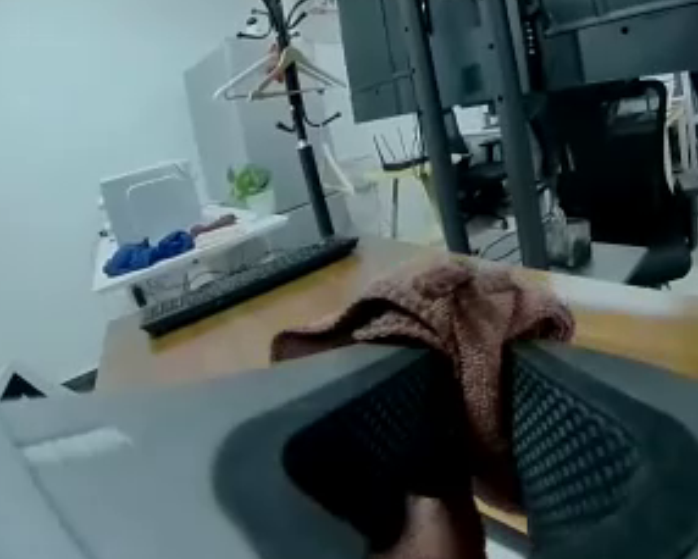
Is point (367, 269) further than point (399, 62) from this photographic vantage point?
No

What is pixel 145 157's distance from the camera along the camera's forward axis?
85.49 inches

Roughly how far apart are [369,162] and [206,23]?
146.8 cm

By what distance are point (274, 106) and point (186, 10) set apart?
46.16 inches

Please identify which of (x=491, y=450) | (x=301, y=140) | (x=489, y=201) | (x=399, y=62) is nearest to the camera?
(x=491, y=450)

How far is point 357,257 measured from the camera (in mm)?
788

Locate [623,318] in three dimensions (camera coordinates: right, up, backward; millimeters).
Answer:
(289, -62, -338)

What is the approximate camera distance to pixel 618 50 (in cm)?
38.1

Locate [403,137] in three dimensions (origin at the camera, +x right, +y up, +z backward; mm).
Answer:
(369, 1020, -2544)

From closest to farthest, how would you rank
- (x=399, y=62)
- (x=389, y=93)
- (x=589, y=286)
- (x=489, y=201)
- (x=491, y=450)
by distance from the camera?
(x=491, y=450)
(x=589, y=286)
(x=399, y=62)
(x=389, y=93)
(x=489, y=201)

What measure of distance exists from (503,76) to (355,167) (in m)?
2.112

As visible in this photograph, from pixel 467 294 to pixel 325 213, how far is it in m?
1.205

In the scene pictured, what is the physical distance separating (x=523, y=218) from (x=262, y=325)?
0.473m

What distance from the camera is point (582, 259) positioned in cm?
71.5

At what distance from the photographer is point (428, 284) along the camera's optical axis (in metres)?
0.106

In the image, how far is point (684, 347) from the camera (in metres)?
0.263

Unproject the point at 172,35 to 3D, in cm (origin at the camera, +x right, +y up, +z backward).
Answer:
(-122.4, 140.4, -201.2)

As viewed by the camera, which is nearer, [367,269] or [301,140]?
[367,269]

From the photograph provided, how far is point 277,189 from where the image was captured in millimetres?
1798

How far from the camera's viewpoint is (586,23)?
1.369 feet

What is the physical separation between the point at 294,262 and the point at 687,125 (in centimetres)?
296.7

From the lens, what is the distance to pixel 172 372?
551 mm
